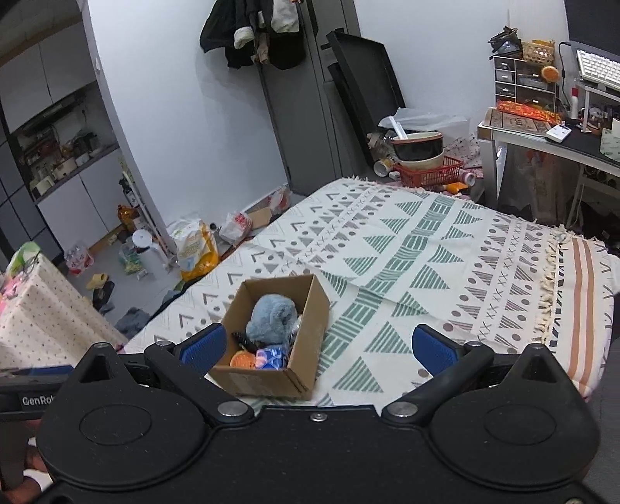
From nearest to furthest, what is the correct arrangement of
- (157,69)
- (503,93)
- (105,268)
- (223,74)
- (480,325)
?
(480,325) < (503,93) < (157,69) < (223,74) < (105,268)

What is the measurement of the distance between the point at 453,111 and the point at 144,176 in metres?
1.465

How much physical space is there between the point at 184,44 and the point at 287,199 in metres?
1.167

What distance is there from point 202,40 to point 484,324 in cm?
162.8

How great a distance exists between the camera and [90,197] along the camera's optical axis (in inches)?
73.76

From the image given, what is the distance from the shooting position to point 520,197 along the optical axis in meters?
0.895

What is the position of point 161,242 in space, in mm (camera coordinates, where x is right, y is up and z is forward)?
(-936, 77, 1546)

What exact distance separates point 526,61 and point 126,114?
1.654 m

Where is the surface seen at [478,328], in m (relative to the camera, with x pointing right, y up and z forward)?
(0.270, -0.122, 0.427)

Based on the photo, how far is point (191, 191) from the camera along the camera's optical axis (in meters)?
1.468

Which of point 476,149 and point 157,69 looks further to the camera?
point 157,69

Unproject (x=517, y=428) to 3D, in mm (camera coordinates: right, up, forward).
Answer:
(42, -36, 42)

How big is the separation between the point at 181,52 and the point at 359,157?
1.119m

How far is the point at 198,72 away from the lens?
1233 mm

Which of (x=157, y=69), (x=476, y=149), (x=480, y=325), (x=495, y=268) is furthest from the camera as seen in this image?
(x=157, y=69)

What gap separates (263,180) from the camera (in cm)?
182.0

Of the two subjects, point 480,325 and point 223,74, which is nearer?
point 480,325

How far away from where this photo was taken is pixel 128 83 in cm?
99.2

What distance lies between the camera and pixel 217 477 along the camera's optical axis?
36 mm

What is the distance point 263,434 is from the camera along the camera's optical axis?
0.049 m

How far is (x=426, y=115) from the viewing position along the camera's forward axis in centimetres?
85.7

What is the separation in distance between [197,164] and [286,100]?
2.117ft

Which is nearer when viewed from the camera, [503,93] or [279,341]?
[279,341]
